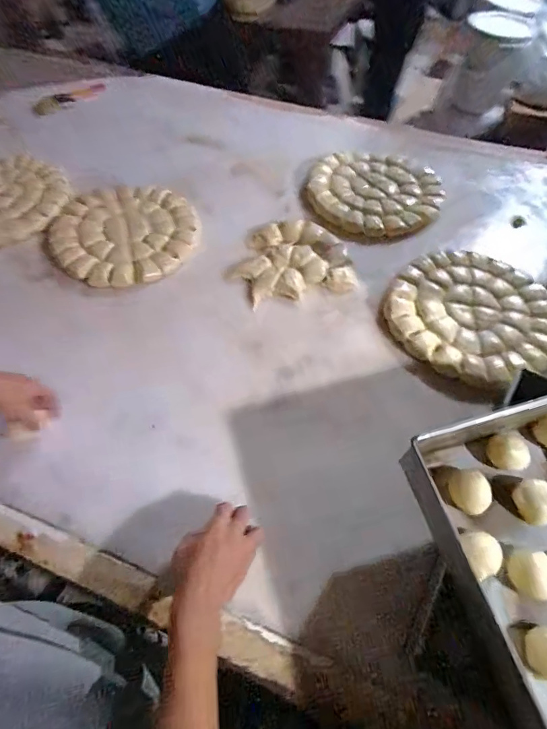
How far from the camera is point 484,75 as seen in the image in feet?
6.772

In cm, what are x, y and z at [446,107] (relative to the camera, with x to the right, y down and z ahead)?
(96.2, -142.6, 229.0)

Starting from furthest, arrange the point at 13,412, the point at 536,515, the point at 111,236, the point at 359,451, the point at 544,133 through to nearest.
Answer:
1. the point at 544,133
2. the point at 111,236
3. the point at 359,451
4. the point at 13,412
5. the point at 536,515

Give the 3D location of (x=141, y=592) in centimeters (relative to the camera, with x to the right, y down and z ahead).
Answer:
(-15.9, 27.5, 49.8)

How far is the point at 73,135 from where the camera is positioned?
3.821ft

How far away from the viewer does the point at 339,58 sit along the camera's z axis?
2.169 metres

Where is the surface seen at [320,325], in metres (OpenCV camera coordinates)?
(0.083, -0.069, 0.723)

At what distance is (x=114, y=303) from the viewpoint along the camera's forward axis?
76.9 centimetres

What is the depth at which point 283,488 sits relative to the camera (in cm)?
61.7

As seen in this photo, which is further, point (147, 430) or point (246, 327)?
point (246, 327)

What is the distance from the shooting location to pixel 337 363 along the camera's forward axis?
68.7cm

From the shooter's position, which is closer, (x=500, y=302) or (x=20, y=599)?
(x=20, y=599)

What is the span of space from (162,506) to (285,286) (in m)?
0.420

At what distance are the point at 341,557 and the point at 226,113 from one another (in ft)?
3.802

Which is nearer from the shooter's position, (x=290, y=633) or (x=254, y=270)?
(x=290, y=633)

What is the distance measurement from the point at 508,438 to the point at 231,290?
502mm

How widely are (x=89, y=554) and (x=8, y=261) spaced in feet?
1.842

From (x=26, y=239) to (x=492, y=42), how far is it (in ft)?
7.433

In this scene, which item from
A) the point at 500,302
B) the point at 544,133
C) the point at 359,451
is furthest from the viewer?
the point at 544,133

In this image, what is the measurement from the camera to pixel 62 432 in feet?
2.093

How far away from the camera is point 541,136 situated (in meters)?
2.092

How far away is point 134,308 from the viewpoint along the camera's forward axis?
0.767 metres

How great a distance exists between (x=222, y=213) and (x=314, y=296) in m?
0.568
